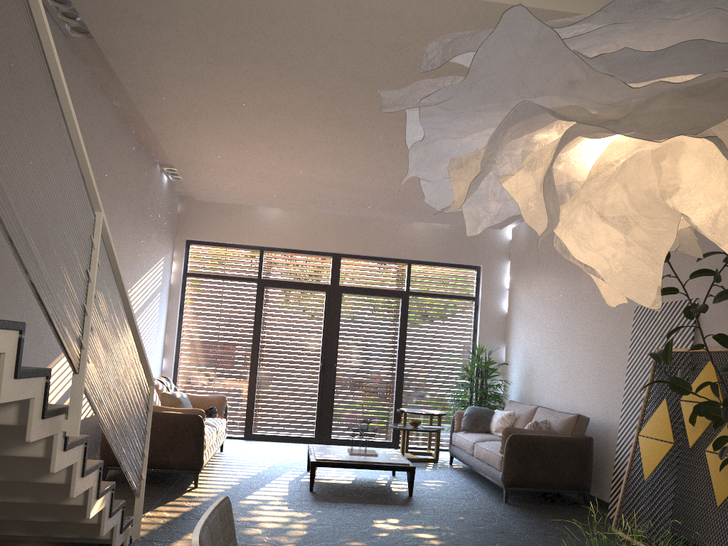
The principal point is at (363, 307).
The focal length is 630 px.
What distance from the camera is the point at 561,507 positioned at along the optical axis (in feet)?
20.4

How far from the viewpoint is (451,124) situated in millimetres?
1190

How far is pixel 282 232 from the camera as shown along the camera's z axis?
952 cm

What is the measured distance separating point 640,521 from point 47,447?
4.77m

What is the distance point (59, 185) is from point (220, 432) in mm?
5344

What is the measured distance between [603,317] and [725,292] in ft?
9.66

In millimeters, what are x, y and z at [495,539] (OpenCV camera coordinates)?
(1015, 1797, 4870)

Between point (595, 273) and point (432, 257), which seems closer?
point (595, 273)

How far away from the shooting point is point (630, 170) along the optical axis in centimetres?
109

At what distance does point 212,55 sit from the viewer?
14.9 ft

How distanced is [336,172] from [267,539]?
4.22 m

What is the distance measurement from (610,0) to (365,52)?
158 centimetres

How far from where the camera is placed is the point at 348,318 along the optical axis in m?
9.72

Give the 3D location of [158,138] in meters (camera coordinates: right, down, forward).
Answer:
(-2.11, -1.74, 6.46)

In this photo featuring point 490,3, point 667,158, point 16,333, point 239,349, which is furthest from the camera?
point 239,349

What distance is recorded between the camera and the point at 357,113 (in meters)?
5.43

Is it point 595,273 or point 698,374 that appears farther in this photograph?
point 698,374

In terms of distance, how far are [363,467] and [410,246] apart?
4397 millimetres

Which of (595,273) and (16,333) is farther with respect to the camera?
(16,333)

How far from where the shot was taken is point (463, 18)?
12.5 ft

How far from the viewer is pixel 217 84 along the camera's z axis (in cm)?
505

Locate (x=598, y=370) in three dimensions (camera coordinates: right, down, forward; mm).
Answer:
(2524, 678, 6763)

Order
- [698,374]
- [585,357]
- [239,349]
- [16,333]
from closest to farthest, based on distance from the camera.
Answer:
[16,333], [698,374], [585,357], [239,349]
